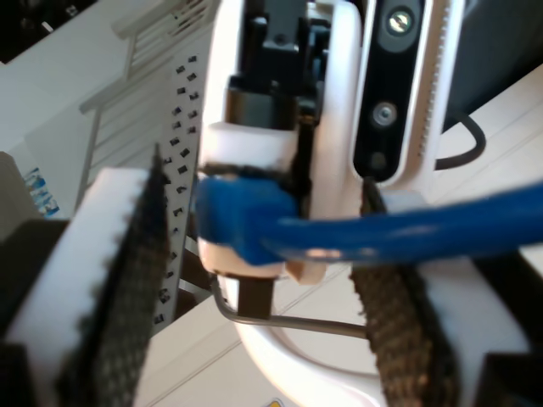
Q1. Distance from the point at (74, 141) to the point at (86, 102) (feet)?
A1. About 1.2ft.

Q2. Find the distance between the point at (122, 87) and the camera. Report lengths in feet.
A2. About 13.2ft.

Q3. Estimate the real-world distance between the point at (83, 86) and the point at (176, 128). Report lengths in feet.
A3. About 2.5ft.

